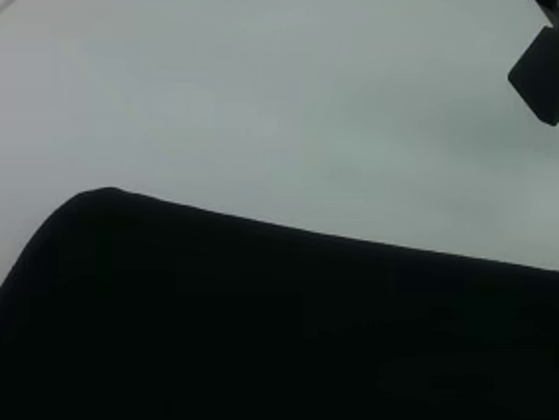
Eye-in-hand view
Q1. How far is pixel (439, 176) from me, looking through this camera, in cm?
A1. 43.5

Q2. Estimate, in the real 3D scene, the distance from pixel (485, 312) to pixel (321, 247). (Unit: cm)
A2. 5.5

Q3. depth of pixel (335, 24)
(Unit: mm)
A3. 516

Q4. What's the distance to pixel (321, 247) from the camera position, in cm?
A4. 38.4

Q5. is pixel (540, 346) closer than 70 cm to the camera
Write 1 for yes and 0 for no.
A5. 1

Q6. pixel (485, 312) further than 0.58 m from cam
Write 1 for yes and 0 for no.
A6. 0

